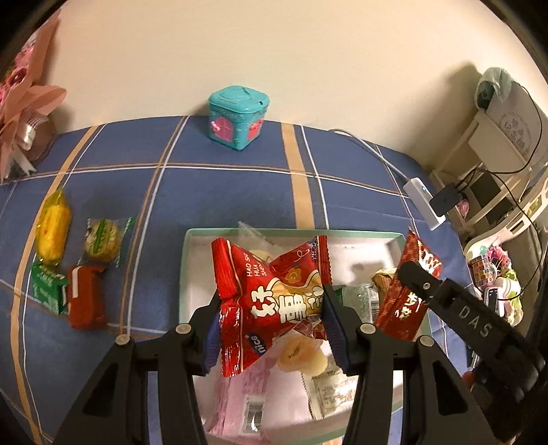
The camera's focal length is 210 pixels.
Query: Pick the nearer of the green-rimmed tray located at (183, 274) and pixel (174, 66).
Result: The green-rimmed tray located at (183, 274)
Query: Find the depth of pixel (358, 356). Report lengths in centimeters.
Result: Approx. 6.3 centimeters
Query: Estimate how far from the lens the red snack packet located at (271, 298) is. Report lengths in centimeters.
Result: Approx. 9.9 centimeters
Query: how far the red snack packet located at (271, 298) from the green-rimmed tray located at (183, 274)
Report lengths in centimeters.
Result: Approx. 11.6 centimeters
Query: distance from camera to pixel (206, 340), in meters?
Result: Approx. 0.072 meters
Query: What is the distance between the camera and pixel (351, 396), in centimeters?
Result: Approx. 15.8 centimeters
